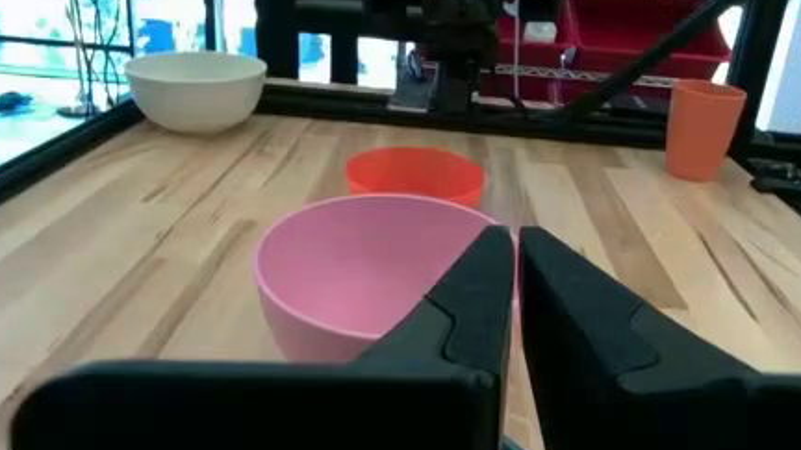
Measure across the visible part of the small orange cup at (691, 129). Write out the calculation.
Actual size ≈ 7.0 cm
Opposite edges: (668, 124), (732, 138)
Apparent size = sqrt((732 - 668)^2 + (138 - 124)^2) = 66 px
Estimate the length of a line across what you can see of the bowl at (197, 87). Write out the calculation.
Actual size ≈ 13.7 cm
Opposite edges: (132, 92), (260, 92)
Apparent size = 260 - 132 = 128 px
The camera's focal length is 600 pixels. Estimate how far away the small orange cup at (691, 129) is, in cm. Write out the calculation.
Depth = focal length * actual size / apparent size = 600 * 7.0 / 66 = 63.6 cm
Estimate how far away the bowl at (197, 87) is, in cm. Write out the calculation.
Depth = focal length * actual size / apparent size = 600 * 13.7 / 128 = 64.2 cm
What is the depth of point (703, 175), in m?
0.69
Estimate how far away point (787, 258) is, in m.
0.52
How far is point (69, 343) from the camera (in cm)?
34.2
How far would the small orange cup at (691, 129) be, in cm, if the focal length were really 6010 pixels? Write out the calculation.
Depth = focal length * actual size / apparent size = 6010 * 7.0 / 66 = 637.4 cm
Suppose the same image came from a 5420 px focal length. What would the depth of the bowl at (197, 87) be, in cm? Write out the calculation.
Depth = focal length * actual size / apparent size = 5420 * 13.7 / 128 = 580.1 cm
